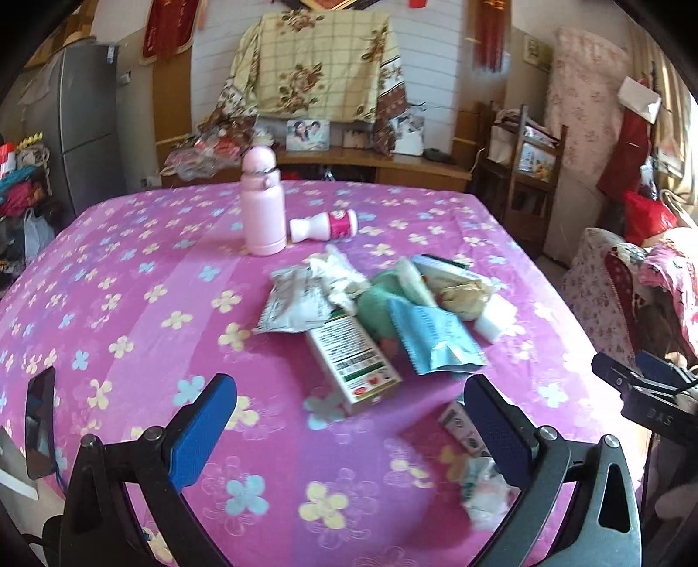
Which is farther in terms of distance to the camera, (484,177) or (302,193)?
(484,177)

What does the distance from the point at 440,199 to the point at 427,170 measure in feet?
2.513

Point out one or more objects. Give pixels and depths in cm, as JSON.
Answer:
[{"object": "green-and-white carton", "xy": [349, 353], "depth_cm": 24.2}, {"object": "small crumpled wrapper", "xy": [476, 484], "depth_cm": 14.8}]

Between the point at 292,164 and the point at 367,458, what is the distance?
4.945 ft

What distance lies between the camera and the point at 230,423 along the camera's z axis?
0.667ft

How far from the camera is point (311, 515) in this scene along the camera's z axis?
15.1cm

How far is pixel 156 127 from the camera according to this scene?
121.8cm

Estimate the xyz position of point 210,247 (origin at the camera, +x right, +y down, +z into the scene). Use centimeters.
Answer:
(-24.5, -9.3, 42.7)

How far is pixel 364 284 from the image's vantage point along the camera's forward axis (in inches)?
11.95

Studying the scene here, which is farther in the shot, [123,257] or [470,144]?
[470,144]

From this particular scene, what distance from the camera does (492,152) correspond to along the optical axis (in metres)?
1.298

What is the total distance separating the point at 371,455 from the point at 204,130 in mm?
1735

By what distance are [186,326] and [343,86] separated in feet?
5.007

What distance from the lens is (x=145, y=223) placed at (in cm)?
51.8

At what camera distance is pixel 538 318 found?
0.332 metres

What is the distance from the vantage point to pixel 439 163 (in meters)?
1.407

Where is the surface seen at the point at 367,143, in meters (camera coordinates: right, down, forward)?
(0.116, -0.972, 1.465)

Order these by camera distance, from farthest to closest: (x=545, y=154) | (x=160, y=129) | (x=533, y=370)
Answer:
(x=160, y=129) → (x=545, y=154) → (x=533, y=370)
